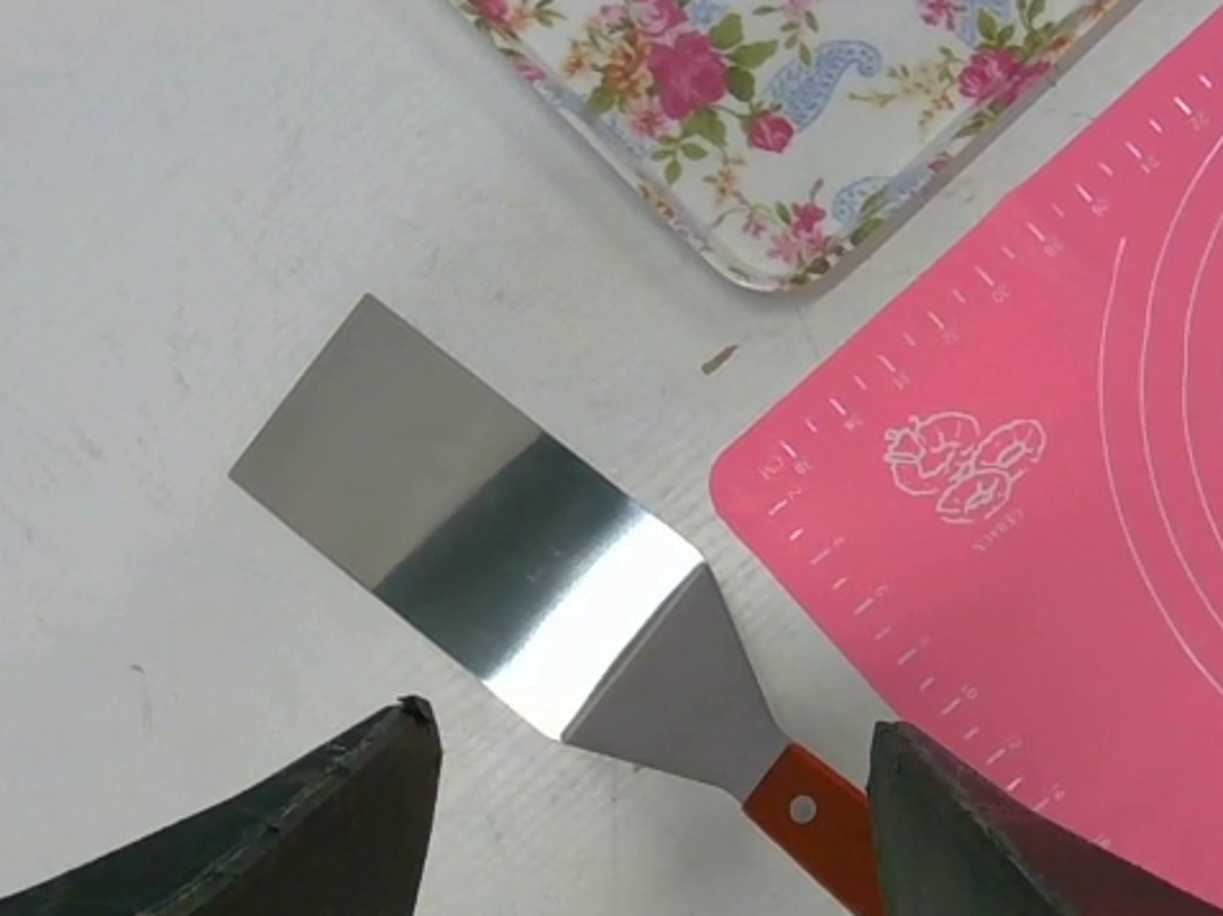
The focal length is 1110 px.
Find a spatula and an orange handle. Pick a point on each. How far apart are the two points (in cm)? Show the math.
Spatula: pixel (484, 530), depth: about 33.3 cm
Orange handle: pixel (807, 807), depth: about 27.4 cm
Offset in the image plane: about 11.6 cm
Depth offset = 33.3 - 27.4 = 5.9 cm
Distance = sqrt(offset in the image plane^2 + depth offset^2) = sqrt(11.6^2 + 5.9^2) = 13.0 cm
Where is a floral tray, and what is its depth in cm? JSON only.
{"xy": [776, 103], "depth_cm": 32.7}
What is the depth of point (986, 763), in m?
0.32
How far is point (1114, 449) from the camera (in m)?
0.32
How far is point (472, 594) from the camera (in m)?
0.33
